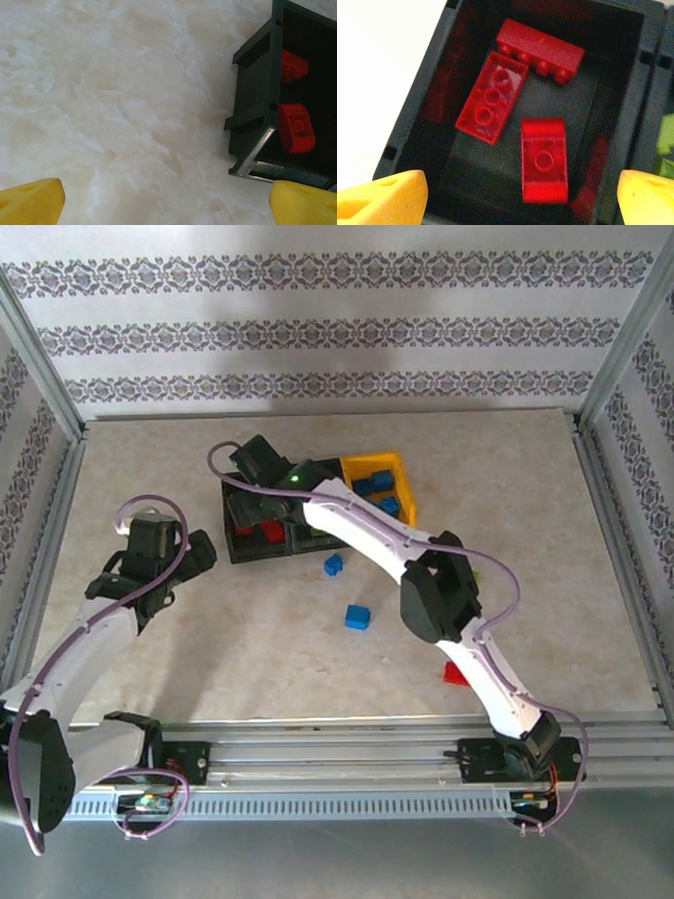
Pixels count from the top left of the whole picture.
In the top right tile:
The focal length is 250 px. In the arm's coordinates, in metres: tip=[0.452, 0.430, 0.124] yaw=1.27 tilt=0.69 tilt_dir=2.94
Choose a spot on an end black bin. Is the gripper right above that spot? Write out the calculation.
End black bin: pixel (443, 56)
Where the gripper would land: (531, 166)
Offset right in the picture ≈ -0.047 m
Offset up in the picture ≈ 0.064 m
Picture right, in the arm's axes = (cos(yaw), sin(yaw)) = (cos(1.27), sin(1.27)) = (0.296, 0.955)
Picture up, in the arm's axes = (-sin(yaw), cos(yaw)) = (-0.955, 0.296)
Move = offset right × picture right + offset up × picture up = -0.047 × (0.296, 0.955) + 0.064 × (-0.955, 0.296) = (-0.075, -0.026) m
Goal = tip + move = (0.452, 0.430) + (-0.075, -0.026) = (0.377, 0.404) m
Length of the move = √((-0.075)² + (-0.026)²) = 0.079 m
Lined up (within 0.02 m)? 0.079 ≥ 0.02, so no
